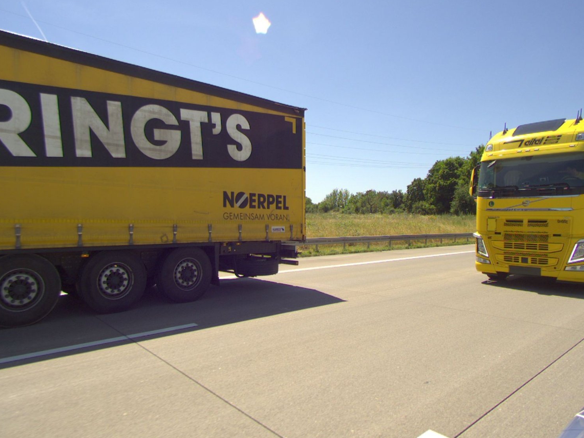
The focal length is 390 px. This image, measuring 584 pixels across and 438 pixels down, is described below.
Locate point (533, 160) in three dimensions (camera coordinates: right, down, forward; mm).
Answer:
(5663, -1326, 9448)

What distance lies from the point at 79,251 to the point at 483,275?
9.68m

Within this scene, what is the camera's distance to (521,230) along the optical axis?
9.38 meters

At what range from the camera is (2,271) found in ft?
19.2

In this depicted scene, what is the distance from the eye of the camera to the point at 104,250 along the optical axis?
6.52 metres

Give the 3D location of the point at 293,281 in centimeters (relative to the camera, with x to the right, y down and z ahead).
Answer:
(2, 146, 944)

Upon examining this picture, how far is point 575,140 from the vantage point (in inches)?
341

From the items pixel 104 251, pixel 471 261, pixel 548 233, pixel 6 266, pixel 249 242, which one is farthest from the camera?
pixel 471 261

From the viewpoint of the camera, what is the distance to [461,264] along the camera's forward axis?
13.3 metres

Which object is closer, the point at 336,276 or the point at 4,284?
the point at 4,284

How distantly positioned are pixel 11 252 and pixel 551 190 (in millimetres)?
10478

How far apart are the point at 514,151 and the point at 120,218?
882cm

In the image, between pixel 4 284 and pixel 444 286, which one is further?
pixel 444 286

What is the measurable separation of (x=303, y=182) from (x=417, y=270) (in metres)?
5.01

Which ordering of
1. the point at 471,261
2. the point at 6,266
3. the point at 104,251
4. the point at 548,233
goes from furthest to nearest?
the point at 471,261 → the point at 548,233 → the point at 104,251 → the point at 6,266

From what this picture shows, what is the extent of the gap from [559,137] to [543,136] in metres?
0.30

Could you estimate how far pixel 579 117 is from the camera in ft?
30.8

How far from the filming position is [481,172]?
1054 centimetres

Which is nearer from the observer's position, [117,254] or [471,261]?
[117,254]

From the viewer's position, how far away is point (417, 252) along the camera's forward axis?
18.3 meters

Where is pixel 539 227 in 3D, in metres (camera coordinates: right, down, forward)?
(5.57, 0.19, 9.04)

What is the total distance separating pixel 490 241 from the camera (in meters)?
9.95

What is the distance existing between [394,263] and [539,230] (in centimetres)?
518
